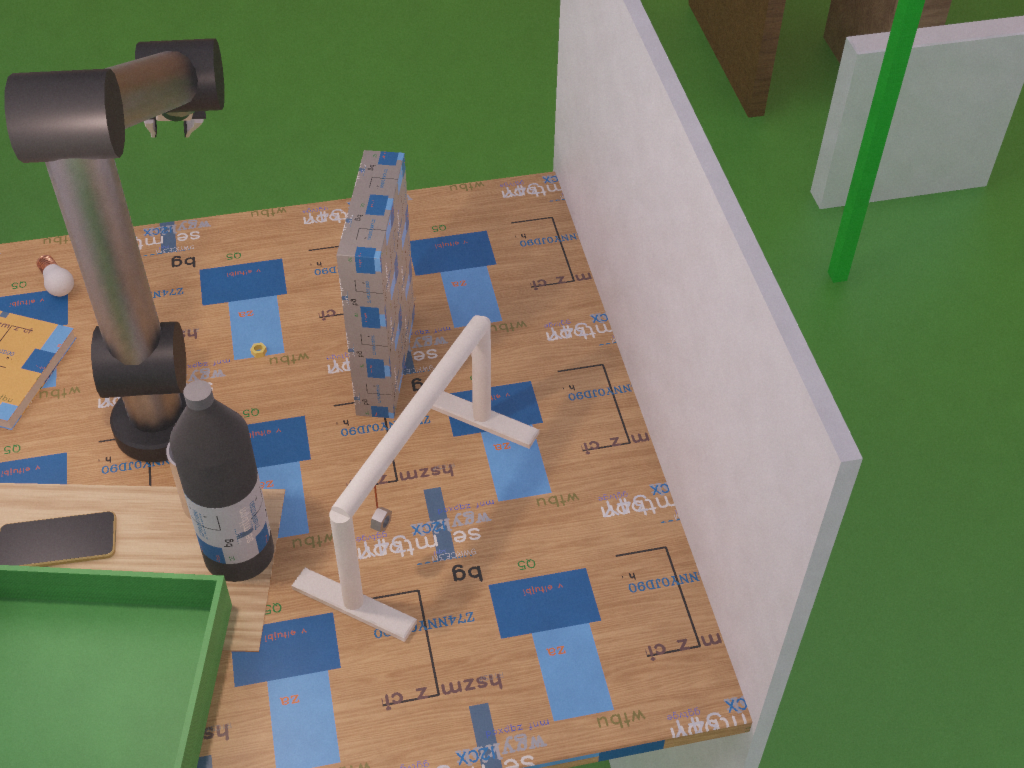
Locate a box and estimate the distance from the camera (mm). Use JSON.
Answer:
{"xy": [377, 282], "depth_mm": 1630}

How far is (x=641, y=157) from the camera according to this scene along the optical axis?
1639 millimetres

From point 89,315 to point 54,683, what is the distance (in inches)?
23.81

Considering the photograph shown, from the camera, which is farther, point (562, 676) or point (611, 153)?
point (611, 153)

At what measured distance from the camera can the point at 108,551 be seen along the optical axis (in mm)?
1666

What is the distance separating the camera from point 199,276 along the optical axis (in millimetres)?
2004

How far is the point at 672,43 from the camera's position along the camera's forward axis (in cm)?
402.7

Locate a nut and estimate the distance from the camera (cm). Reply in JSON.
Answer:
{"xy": [381, 519], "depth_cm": 157.3}

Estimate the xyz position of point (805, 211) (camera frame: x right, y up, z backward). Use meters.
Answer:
(0.777, 0.457, -3.533)

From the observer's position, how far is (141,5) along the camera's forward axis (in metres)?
4.13

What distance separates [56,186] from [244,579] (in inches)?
20.62

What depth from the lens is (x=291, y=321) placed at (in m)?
1.95

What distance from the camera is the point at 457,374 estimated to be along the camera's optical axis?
6.169ft

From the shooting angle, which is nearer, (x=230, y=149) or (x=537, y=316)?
(x=537, y=316)

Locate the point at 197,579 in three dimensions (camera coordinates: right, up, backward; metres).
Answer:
(-0.371, -0.231, -1.574)

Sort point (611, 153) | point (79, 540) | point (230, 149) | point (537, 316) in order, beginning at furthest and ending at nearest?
point (230, 149)
point (537, 316)
point (611, 153)
point (79, 540)

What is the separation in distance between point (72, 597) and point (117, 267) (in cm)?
40.9

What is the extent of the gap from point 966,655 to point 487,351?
57.62 inches

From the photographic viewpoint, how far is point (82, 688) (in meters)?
1.55
